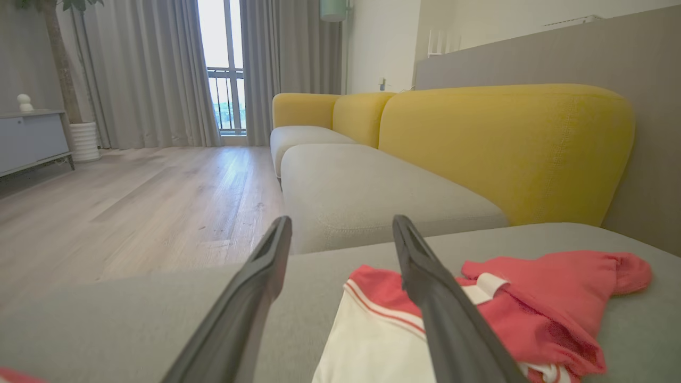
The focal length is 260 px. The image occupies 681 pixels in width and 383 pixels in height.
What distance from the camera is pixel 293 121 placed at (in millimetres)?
2671

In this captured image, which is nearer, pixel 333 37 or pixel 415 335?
pixel 415 335

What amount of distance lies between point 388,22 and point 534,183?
6.534 ft

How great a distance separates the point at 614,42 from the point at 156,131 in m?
3.899

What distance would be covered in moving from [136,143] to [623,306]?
4.061 meters

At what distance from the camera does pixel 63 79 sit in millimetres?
2161

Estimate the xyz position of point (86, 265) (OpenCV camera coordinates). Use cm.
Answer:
(-95.6, 23.7, 93.5)

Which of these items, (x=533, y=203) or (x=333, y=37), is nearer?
(x=533, y=203)

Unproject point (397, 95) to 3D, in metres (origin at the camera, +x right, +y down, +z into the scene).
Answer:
(0.332, -0.631, 1.516)

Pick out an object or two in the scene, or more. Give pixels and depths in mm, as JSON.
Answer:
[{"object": "pale wooden floor", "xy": [133, 202], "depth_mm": 1519}]

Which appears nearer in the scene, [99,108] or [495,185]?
[495,185]

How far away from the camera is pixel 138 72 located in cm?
286.1

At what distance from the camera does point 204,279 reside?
0.347 m

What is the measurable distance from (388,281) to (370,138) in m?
1.545

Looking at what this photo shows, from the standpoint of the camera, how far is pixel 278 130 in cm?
235.6

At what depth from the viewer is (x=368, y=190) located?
73.6cm

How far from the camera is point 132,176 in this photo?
200.1cm

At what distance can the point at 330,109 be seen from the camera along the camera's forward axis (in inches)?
104.71
